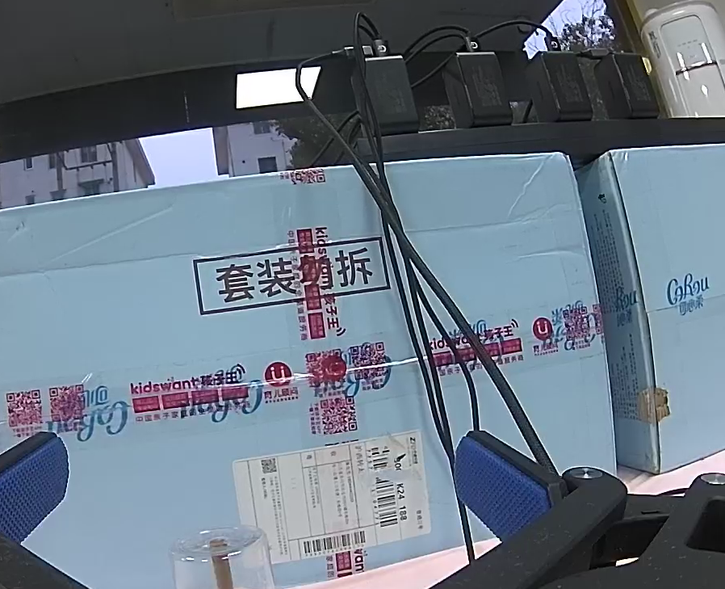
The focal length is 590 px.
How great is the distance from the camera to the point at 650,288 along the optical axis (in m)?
0.49

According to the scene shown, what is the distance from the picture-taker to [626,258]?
498 mm

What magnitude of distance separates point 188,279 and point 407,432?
0.19m

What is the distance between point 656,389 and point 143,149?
3475mm

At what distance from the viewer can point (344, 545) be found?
0.40 meters

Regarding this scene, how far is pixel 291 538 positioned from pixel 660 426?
333mm

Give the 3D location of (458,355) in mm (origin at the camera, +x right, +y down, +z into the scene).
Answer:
(71, 44, 436)

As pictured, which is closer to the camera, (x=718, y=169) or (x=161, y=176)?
(x=718, y=169)

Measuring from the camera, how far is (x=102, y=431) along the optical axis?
36.4 centimetres

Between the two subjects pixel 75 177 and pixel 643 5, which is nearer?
pixel 643 5

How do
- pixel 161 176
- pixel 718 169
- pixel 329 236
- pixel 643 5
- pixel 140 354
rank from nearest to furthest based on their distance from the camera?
pixel 140 354 → pixel 329 236 → pixel 718 169 → pixel 643 5 → pixel 161 176

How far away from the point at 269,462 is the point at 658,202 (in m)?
0.40

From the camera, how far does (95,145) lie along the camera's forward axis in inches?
126.85

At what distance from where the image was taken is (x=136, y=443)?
369 mm

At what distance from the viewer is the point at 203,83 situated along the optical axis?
348.8 centimetres

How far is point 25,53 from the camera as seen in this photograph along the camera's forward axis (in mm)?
2728

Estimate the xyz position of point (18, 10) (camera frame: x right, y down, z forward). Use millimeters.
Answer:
(-1637, -1427, 2379)

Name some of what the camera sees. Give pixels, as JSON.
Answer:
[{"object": "small clear glass container", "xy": [225, 564]}]
